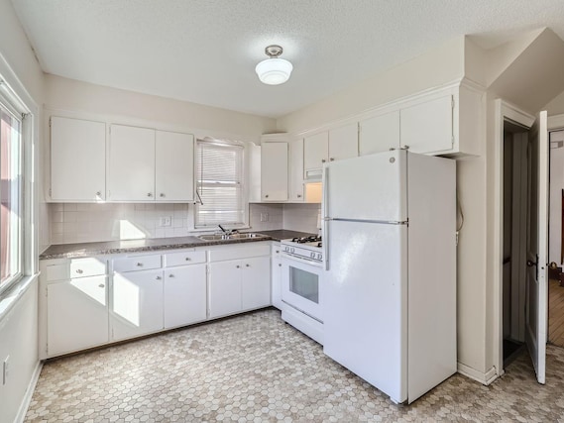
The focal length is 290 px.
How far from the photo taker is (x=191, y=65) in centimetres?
252

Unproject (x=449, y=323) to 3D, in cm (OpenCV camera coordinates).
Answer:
(130, 87, 234)

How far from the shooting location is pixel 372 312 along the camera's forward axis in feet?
7.10

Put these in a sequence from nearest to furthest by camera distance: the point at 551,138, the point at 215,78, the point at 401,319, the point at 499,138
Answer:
the point at 401,319 < the point at 499,138 < the point at 215,78 < the point at 551,138

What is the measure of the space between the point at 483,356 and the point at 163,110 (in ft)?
12.4

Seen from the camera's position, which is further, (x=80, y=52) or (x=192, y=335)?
(x=192, y=335)

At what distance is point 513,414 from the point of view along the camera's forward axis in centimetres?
195

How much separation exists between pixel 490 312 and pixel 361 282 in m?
1.08

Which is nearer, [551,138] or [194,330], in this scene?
[194,330]

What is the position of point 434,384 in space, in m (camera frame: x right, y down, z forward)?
(1.12, 1.28, 2.21)

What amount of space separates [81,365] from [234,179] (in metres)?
2.59

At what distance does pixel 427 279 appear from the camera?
2.17 metres

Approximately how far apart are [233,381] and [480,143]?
8.68ft

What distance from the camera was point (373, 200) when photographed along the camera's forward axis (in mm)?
2151

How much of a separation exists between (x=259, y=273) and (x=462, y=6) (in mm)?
2982

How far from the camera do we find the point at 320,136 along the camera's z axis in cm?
344

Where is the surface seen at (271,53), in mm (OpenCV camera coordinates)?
(-92, -1252, 2313)

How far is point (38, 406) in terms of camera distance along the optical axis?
1.90 meters

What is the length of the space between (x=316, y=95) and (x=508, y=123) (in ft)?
5.89

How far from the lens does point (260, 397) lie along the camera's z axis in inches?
80.7

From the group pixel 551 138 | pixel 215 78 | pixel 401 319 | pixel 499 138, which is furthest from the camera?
pixel 551 138

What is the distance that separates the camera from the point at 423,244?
215cm
